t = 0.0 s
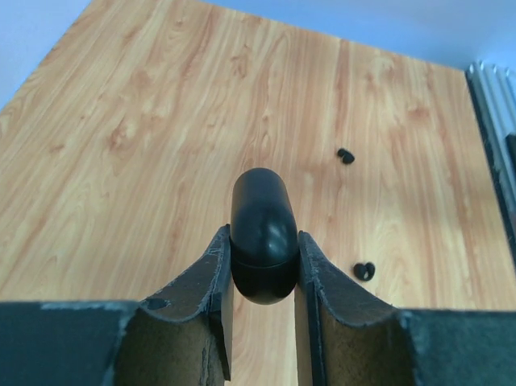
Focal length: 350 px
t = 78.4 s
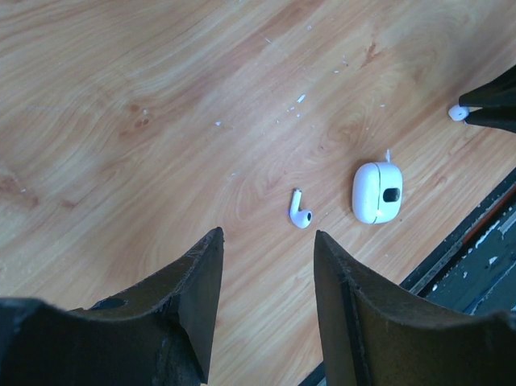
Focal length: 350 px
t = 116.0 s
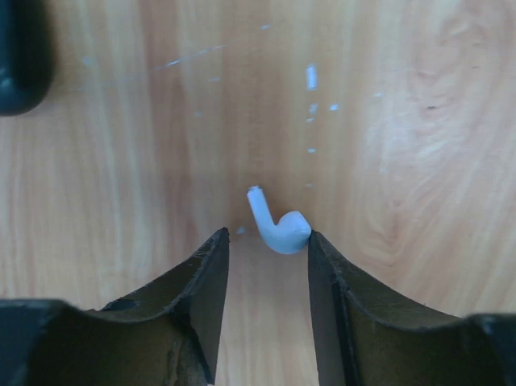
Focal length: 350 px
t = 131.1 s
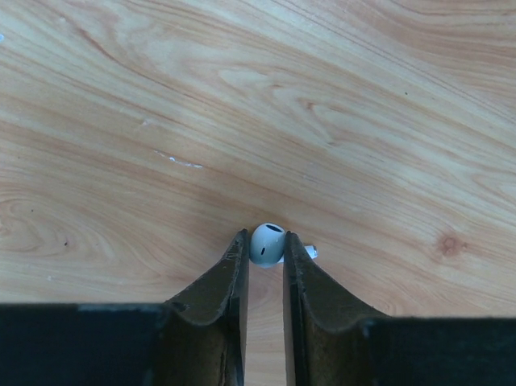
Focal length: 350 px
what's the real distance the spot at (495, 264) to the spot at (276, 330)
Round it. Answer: 5 inches
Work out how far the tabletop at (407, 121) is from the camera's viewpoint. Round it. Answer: 5 inches
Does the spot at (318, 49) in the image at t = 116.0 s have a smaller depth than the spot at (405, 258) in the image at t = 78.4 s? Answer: Yes
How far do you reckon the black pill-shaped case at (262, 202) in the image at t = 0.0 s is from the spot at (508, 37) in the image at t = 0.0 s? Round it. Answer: 31 inches
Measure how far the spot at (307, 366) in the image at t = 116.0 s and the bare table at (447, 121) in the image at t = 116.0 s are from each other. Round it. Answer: 6 inches
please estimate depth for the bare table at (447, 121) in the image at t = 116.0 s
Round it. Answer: 5 inches
